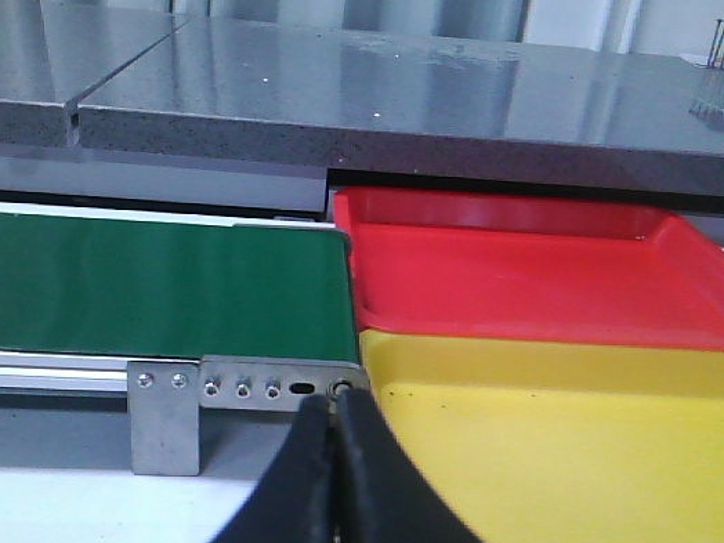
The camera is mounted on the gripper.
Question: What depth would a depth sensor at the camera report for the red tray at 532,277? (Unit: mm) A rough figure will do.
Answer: 579mm

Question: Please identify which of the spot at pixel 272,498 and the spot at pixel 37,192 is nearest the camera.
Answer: The spot at pixel 272,498

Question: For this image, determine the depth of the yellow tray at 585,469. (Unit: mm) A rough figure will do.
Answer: 376mm

